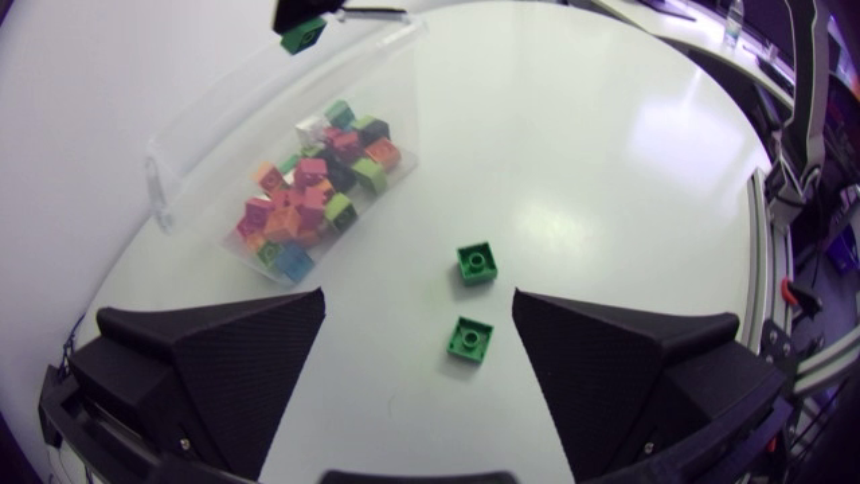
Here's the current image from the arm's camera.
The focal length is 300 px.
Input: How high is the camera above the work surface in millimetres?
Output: ~272 millimetres
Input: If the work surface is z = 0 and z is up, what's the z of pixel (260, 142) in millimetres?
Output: ~169 millimetres
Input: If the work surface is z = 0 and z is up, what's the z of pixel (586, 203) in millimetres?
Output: ~0 millimetres
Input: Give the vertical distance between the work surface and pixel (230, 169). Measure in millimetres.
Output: ~170 millimetres
